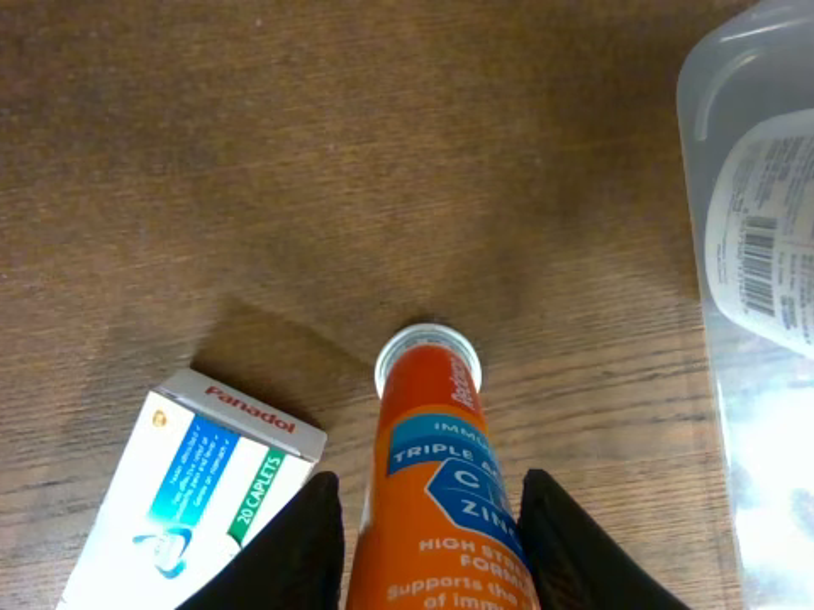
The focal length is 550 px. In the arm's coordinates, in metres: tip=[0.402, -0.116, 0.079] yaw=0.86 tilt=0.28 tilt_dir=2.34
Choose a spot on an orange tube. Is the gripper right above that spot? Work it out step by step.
Orange tube: at (440, 556)
Going straight down, the gripper lands at: (429, 500)
Gap right in the image ≈ 0.001 m
Gap up in the image ≈ 0.005 m (measured in the arm's xy plane; from this camera angle, the point appears below the landing spot)
Image right, in the arm's axes = (cos(yaw), sin(yaw)) = (cos(0.86), sin(0.86)) = (0.652, 0.758)
Image up, in the arm's axes = (-sin(yaw), cos(yaw)) = (-0.758, 0.652)
Move = gap right × image right + gap up × image up = 0.001 × (0.652, 0.758) + 0.005 × (-0.758, 0.652) = (-0.003, 0.004) m
Goal = tip + move = (0.402, -0.116) + (-0.003, 0.004) = (0.399, -0.112) m
Length of the move = √((-0.003)² + 0.004²) = 0.005 m
Lined up (within 0.02 m)? 0.005 < 0.02, so yes
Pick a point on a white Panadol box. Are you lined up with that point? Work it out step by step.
White Panadol box: at (221, 456)
Going straight down, the gripper lands at: (429, 500)
Gap right in the image ≈ -0.059 m
Gap up in the image ≈ -0.020 m (measured in the arm's xy plane; from this camera angle, the point appears above the landing spot)
Image right, in the arm's axes = (cos(yaw), sin(yaw)) = (cos(0.86), sin(0.86)) = (0.652, 0.758)
Image up, in the arm's axes = (-sin(yaw), cos(yaw)) = (-0.758, 0.652)
Move = gap right × image right + gap up × image up = -0.059 × (0.652, 0.758) + (-0.020) × (-0.758, 0.652) = (-0.023, -0.058) m
Goal = tip + move = (0.402, -0.116) + (-0.023, -0.058) = (0.379, -0.174) m
Length of the move = √((-0.023)² + (-0.058)²) = 0.062 m
Lined up (within 0.02 m)? 0.062 ≥ 0.02, so no
